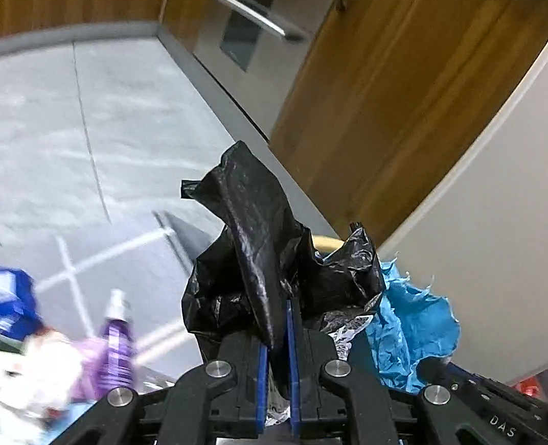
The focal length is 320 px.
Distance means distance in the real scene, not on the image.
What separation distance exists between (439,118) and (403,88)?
8.7 centimetres

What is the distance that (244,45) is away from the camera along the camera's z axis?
2.641 feet

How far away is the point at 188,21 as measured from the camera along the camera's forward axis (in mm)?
1038

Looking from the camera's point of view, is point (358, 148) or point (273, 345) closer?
point (273, 345)

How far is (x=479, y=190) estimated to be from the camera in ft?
1.068

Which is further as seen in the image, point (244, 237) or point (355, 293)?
point (355, 293)

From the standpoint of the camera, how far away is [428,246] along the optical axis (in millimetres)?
402

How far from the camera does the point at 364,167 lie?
0.591 m

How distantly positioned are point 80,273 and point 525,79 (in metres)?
0.561

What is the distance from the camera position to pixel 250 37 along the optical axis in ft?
2.541

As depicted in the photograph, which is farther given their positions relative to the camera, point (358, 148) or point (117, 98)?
point (117, 98)

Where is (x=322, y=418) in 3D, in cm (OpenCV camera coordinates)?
(1.1, 4.6, 6.4)

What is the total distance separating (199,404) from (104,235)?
1.140ft

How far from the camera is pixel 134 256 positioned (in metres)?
0.349

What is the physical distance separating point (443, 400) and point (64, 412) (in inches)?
10.34

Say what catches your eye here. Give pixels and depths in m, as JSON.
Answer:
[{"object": "black bag", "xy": [252, 246], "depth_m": 0.103}]

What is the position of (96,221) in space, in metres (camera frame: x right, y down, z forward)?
(-0.391, -0.005, 0.614)

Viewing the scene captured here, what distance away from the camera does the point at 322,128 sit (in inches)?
25.80
